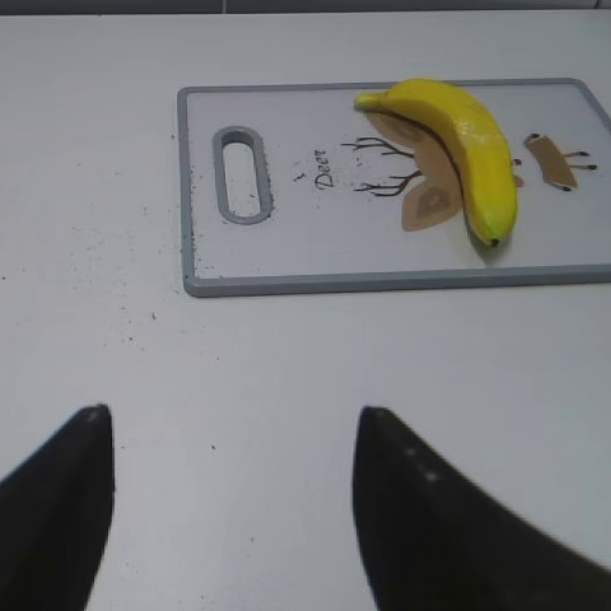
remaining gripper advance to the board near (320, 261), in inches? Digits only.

12.4

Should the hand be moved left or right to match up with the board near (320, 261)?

right

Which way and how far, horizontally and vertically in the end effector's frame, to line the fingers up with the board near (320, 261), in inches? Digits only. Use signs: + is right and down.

[2.6, 2.5]

